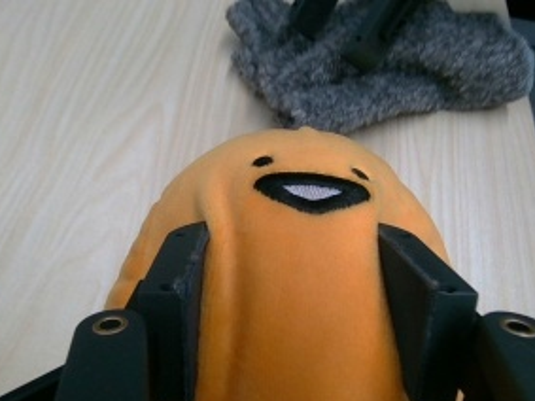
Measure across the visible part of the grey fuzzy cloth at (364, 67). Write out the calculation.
Real size ≈ 17.8 cm
Endpoints: (235, 67), (532, 67)
Size in pixels = 532 − 235 = 297 px
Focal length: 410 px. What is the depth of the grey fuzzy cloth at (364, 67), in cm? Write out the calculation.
Depth = focal length × real size / size in pixels = 410 × 17.8 / 297 = 24.6 cm
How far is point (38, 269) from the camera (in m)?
0.210
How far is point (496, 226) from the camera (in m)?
0.215
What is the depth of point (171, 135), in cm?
25.4
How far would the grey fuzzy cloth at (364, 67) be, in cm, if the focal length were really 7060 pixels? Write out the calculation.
Depth = focal length × real size / size in pixels = 7060 × 17.8 / 297 = 423.1 cm
